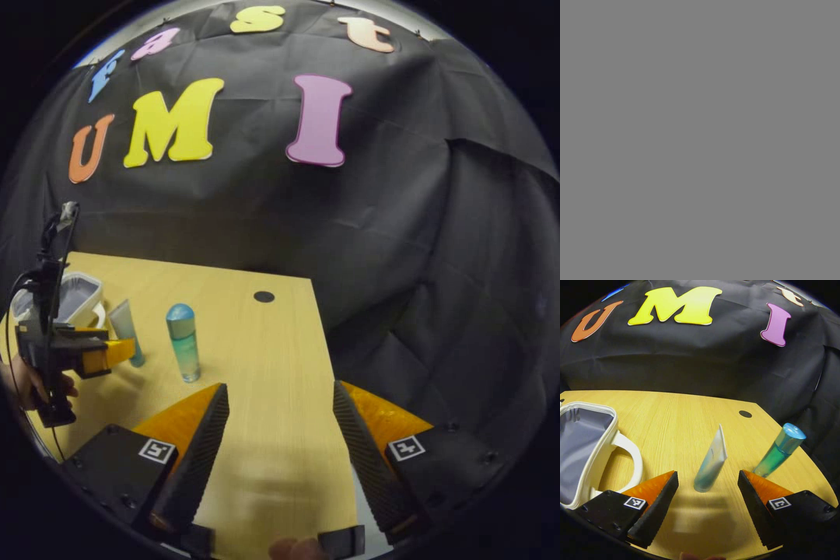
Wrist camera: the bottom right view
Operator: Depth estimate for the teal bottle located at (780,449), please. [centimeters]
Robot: Its depth is about 13.5 centimeters.
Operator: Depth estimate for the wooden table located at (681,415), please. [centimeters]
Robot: Its depth is about 35.1 centimeters.
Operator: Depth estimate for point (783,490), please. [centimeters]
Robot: Its depth is about 7.6 centimeters.
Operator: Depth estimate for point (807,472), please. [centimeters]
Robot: Its depth is about 20.7 centimeters.
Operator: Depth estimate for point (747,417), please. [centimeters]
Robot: Its depth is about 40.9 centimeters.
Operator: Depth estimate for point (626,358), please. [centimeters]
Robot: Its depth is about 35.8 centimeters.
